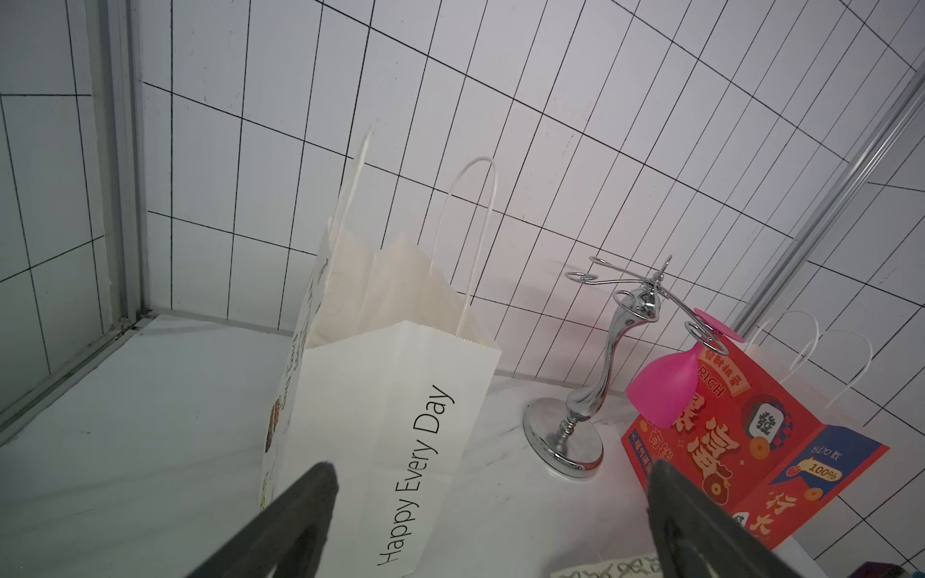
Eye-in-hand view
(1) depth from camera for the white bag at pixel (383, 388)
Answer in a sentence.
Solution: The estimated depth of the white bag at pixel (383, 388) from the camera is 20.7 centimeters.
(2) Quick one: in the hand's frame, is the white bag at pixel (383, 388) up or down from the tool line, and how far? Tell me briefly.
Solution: You'd move 5.8 centimeters down.
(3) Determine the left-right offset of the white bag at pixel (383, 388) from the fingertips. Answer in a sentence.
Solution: The left/right gap between the gripper fingers and the white bag at pixel (383, 388) measures 6.1 centimeters left.
